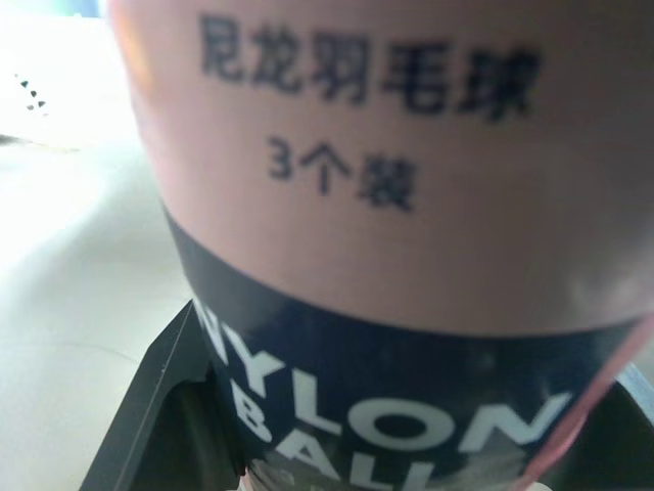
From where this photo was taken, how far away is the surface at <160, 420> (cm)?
5.7 cm

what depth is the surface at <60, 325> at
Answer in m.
0.148 m

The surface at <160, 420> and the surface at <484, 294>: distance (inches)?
1.9 in

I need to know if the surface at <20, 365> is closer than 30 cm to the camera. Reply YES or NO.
YES

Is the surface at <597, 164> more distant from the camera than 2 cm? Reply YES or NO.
YES

